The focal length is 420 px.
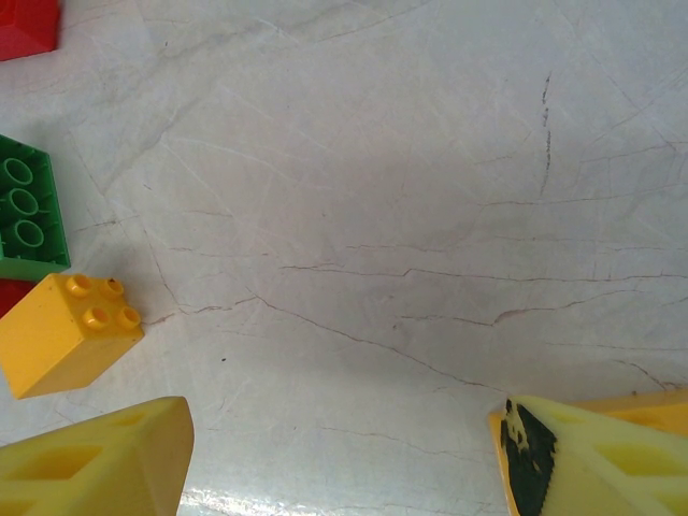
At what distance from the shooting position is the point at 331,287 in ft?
0.53

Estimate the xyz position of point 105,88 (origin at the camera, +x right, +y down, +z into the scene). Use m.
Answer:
(-0.116, -0.085, 0.208)

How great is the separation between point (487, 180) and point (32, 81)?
0.24 metres

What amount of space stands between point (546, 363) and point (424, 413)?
0.04 meters

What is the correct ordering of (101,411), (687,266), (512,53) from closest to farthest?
(687,266) < (512,53) < (101,411)

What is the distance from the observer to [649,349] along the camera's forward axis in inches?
5.14

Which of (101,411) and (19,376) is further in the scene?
(101,411)

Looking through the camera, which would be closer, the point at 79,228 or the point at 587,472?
the point at 587,472

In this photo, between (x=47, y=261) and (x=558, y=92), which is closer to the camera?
(x=558, y=92)

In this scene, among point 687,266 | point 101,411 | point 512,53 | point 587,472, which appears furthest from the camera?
point 101,411

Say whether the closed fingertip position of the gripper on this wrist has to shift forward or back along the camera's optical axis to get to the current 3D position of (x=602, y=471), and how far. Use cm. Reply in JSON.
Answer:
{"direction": "back", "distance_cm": 3.3}

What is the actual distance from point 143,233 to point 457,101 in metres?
0.14

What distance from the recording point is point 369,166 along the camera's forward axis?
0.16 metres

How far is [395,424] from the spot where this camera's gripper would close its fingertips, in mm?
63

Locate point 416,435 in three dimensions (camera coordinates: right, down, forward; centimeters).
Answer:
(2.7, 6.1, 14.6)

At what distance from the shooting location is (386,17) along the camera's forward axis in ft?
0.56

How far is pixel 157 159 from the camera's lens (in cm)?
19.3

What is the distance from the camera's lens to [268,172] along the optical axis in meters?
0.18

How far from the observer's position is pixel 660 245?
0.438ft

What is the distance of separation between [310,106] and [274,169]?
3.0 centimetres

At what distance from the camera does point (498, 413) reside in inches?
5.50

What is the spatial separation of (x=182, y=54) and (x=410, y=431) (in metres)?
0.19

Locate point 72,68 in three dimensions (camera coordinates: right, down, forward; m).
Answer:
(-0.138, -0.099, 0.217)

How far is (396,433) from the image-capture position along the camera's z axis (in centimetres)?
14.8

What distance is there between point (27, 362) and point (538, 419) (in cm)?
17.4

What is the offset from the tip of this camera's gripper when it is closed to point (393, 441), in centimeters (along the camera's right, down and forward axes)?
(1.8, 2.9, 5.5)

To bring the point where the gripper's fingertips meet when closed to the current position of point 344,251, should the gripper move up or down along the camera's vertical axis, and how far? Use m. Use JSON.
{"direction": "up", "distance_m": 0.038}
